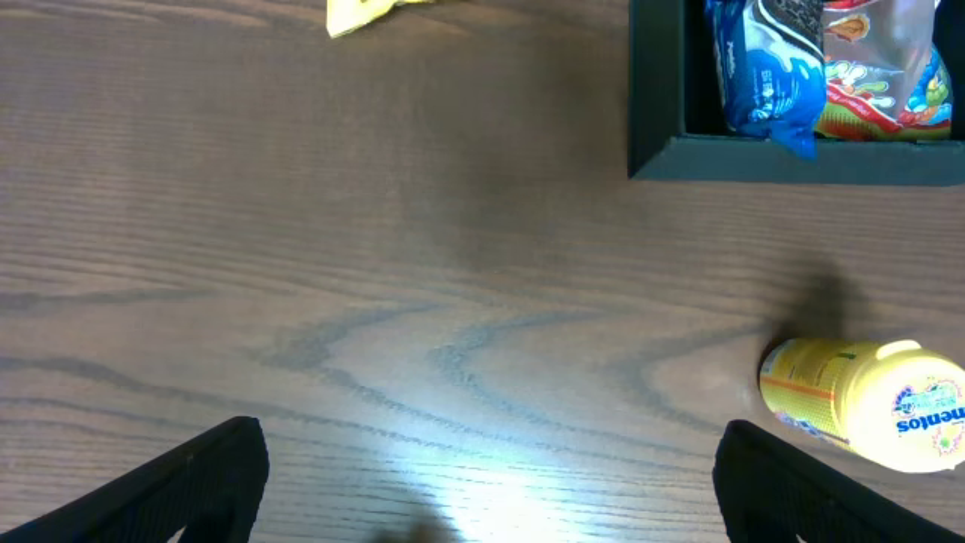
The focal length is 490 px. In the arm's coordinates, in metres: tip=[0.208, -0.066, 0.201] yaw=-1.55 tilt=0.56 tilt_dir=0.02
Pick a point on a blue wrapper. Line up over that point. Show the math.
Blue wrapper: pixel (769, 32)
Spot straight below the gripper: (483, 360)
Gap right in the picture ≈ 0.129 m
Gap up in the picture ≈ 0.155 m
Picture right, in the arm's axes = (cos(yaw), sin(yaw)) = (cos(-1.55), sin(-1.55)) = (0.021, -1.000)
Picture up, in the arm's axes = (-sin(yaw), cos(yaw)) = (1.000, 0.021)
Move = gap right * picture right + gap up * picture up = 0.129 * (0.021, -1.000) + 0.155 * (1.000, 0.021) = (0.158, -0.126) m
Goal = tip + move = (0.208, -0.066) + (0.158, -0.126) = (0.366, -0.192) m
Length of the move = sqrt(0.158^2 + (-0.126)^2) = 0.202 m
Lined up to begin with (within 0.02 m)? 0.202 >= 0.02, so no
